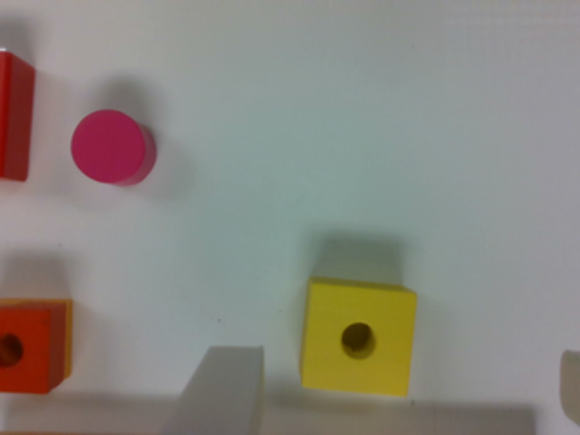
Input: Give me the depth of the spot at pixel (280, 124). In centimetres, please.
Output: roughly 27.7 centimetres
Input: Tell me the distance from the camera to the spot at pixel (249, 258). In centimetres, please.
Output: roughly 27.4 centimetres
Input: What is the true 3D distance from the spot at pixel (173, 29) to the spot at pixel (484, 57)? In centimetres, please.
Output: roughly 15.6 centimetres
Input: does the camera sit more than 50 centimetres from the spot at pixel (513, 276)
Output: no
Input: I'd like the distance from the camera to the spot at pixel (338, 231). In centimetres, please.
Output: roughly 27.5 centimetres
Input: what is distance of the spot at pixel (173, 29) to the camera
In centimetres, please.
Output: roughly 28.0 centimetres
